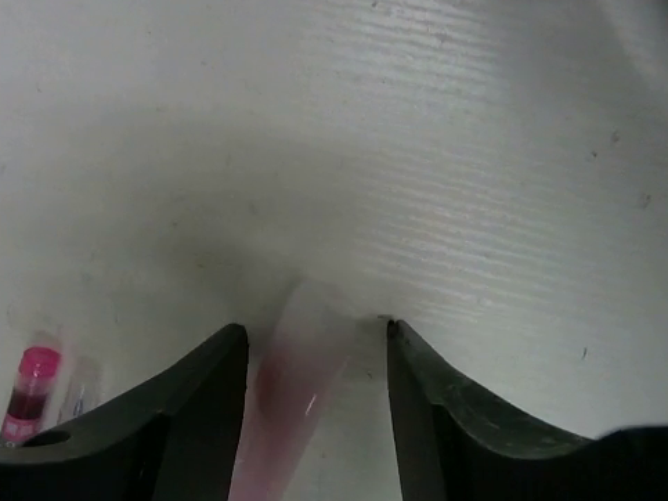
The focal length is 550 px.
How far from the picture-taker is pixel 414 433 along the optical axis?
0.330 feet

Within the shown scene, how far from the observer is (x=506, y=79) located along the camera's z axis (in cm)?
13.5

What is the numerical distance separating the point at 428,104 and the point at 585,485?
0.112 meters

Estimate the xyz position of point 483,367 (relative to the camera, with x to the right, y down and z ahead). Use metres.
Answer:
(0.042, 0.033, 0.152)

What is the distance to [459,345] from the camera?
5.95 inches

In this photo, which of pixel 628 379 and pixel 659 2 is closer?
pixel 659 2

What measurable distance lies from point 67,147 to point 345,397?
0.331 feet

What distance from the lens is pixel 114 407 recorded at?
0.288 ft

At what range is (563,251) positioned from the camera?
14.4cm

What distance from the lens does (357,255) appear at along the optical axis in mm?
146

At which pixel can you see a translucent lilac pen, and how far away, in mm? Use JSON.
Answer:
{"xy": [293, 399], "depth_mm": 156}

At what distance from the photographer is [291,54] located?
13.5cm

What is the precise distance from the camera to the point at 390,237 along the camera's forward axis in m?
0.145

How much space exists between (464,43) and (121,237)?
10.1 cm

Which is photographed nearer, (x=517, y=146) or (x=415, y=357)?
(x=415, y=357)

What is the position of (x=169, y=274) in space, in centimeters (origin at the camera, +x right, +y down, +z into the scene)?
(-4.5, 0.7, 14.9)

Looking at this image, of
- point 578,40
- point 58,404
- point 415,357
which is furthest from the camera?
point 58,404

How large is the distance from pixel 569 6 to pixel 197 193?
0.337ft
